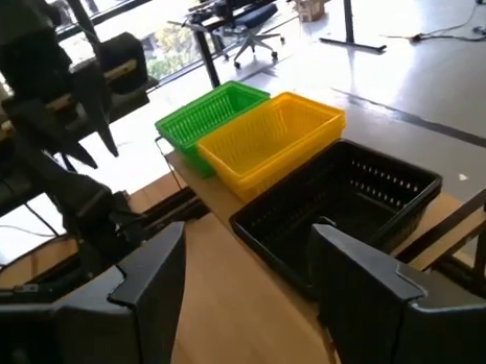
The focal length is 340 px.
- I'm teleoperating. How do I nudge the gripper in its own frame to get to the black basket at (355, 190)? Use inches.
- Right: 5.5 inches, down: 3.5 inches, forward: 9.7 inches.
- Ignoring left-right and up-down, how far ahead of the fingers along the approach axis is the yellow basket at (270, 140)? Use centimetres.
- 39.0 centimetres.
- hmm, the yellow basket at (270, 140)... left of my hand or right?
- Right.
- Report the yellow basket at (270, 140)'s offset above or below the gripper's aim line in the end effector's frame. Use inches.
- Down: 2.8 inches.
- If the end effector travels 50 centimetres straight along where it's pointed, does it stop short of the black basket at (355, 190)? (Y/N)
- N.
